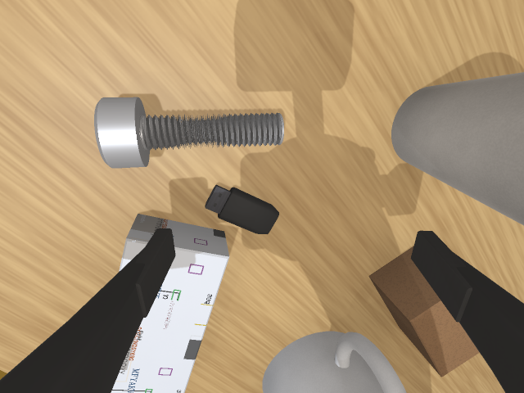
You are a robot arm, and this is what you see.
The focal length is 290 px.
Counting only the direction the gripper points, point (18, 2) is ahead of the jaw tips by 3.7 centimetres.
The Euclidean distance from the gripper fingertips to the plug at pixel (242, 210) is 4.9 centimetres.
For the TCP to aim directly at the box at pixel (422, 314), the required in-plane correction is 7.8 centimetres to the right and 6.2 centimetres down.
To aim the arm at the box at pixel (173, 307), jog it 5.8 centimetres to the left and 4.5 centimetres down.
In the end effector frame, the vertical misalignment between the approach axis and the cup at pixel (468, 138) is 4.1 centimetres up.
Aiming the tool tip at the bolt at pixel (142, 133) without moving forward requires 6.4 centimetres to the left and 4.1 centimetres up.
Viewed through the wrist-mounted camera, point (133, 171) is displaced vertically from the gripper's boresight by 1.7 centimetres up.
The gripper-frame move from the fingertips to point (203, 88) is 4.3 centimetres to the left, 5.7 centimetres up and 5.0 centimetres forward.
